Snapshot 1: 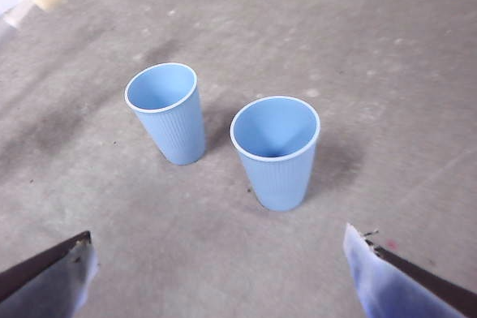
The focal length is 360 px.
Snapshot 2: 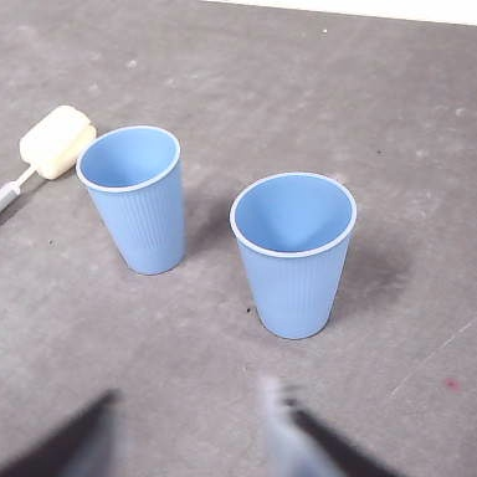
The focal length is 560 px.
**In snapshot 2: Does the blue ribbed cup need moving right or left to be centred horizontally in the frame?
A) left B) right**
B

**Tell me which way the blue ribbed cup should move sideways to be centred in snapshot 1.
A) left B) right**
B

